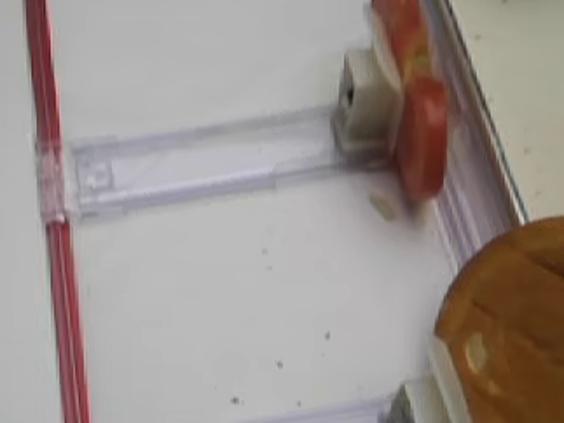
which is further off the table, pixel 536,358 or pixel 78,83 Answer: Pixel 536,358
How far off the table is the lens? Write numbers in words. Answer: Three hundred seventeen millimetres
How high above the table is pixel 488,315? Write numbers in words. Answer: Thirty-four millimetres
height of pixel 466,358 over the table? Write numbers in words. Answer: Twenty-five millimetres
